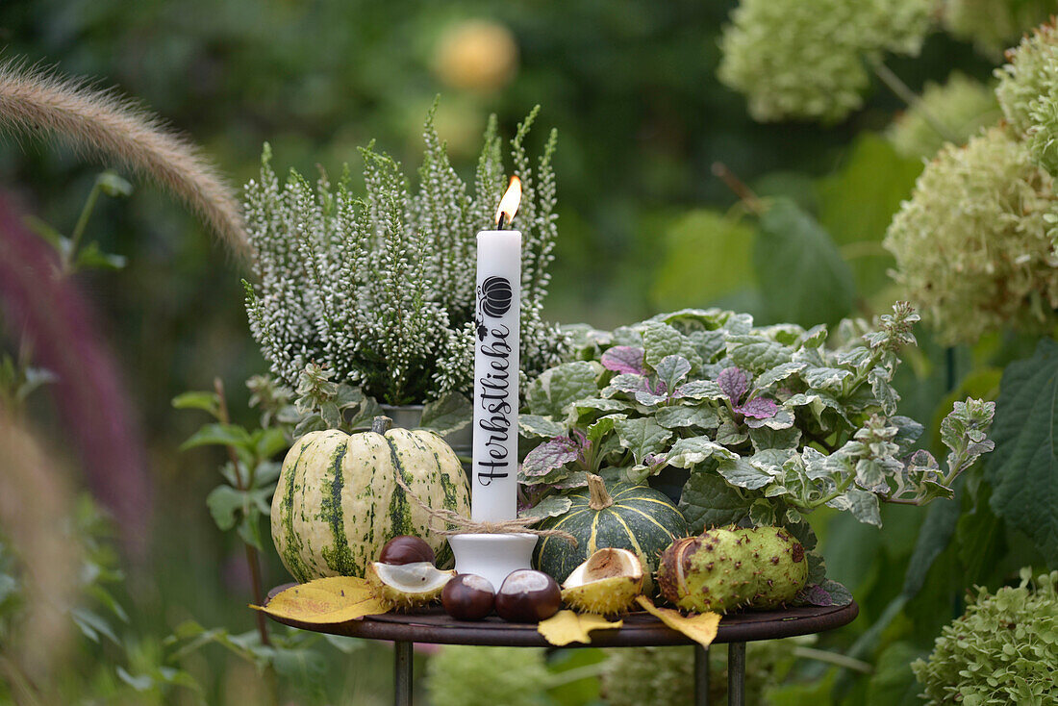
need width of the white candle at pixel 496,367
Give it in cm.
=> About 2.2 cm.
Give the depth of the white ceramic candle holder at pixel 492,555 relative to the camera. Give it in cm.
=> About 73.0 cm.
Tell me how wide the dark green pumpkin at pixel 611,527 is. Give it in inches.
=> About 3.1 in.
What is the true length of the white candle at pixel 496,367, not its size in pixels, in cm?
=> About 18.2 cm.
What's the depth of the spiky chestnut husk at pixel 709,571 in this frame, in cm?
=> About 70.2 cm.
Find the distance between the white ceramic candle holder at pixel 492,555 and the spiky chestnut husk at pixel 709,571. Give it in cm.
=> About 11.3 cm.
